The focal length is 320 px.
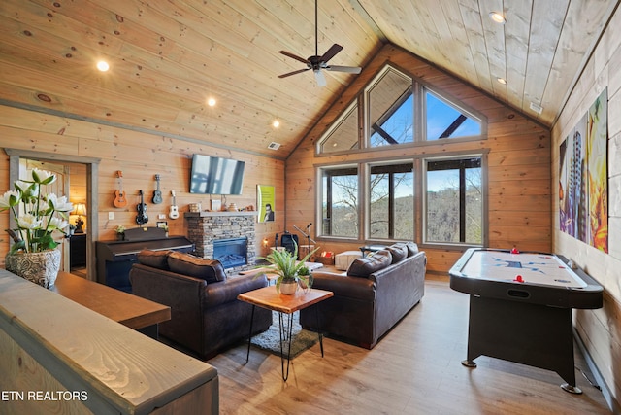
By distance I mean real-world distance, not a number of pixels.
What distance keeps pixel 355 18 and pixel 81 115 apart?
4812 mm

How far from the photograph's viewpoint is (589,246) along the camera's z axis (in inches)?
109

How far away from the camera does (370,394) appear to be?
2.42m

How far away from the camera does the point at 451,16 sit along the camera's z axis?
361cm

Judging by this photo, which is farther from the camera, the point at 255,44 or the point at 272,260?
the point at 255,44

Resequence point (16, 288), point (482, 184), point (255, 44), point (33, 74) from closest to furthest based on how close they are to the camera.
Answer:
point (16, 288) → point (33, 74) → point (255, 44) → point (482, 184)

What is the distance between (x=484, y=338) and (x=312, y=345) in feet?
5.15

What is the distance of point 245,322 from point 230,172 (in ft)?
14.5

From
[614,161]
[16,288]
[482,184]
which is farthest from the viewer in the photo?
[482,184]

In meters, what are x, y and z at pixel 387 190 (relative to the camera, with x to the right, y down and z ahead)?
(1.76, -0.40, 7.38)

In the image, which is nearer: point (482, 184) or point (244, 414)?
point (244, 414)

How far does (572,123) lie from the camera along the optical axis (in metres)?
3.50

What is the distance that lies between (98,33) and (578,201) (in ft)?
18.6

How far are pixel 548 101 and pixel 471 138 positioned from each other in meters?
2.04

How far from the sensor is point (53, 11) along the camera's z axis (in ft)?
11.6

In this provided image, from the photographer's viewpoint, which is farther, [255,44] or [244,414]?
[255,44]

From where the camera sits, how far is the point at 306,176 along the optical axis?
835cm

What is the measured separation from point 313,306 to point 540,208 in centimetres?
464

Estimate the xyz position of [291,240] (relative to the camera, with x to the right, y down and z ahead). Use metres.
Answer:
(-0.49, 0.85, 8.35)

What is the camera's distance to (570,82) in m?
3.26

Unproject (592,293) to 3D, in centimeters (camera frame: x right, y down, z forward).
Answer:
(190, 58, 217)

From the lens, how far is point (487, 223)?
612 centimetres

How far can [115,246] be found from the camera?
4.99 m
